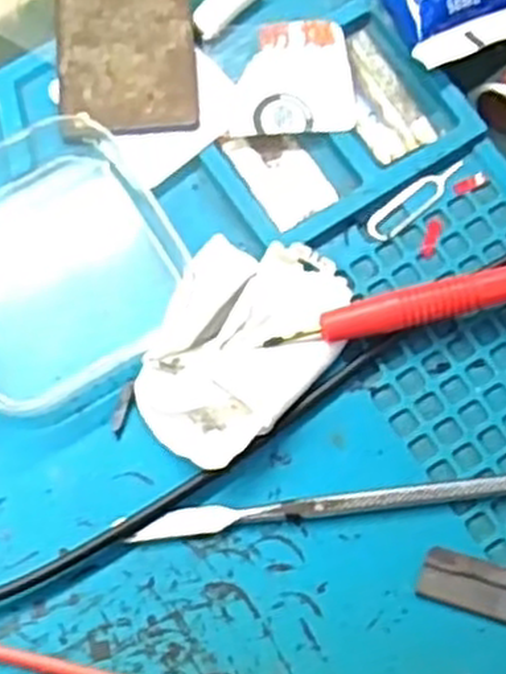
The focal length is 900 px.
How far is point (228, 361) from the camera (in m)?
0.222
